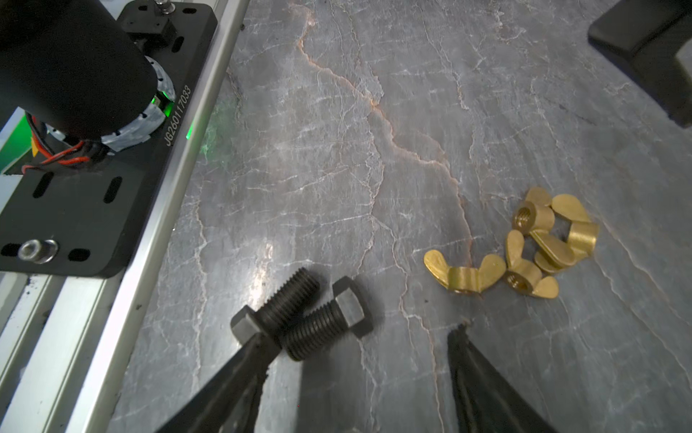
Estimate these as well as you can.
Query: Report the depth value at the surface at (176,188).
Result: 15.1cm
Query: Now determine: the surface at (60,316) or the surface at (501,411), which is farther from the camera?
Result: the surface at (60,316)
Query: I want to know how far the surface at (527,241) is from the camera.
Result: 14.3cm
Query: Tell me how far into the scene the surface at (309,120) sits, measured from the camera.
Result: 17.3cm
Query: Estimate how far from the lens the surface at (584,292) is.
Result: 13.4cm
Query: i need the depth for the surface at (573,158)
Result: 16.4cm
